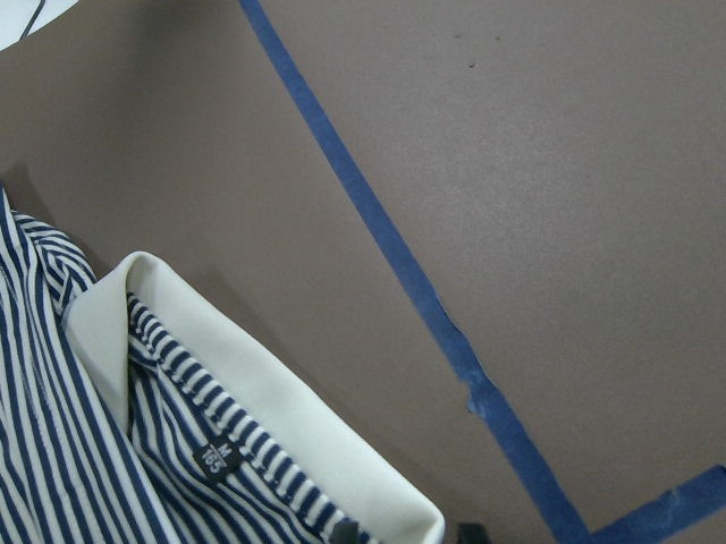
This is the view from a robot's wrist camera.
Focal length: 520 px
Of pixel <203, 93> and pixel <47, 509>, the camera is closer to pixel <47, 509>.
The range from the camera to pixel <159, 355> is 0.201 metres.
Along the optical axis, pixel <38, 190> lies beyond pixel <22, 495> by 0.088 metres.
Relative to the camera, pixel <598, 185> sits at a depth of 0.202 metres.
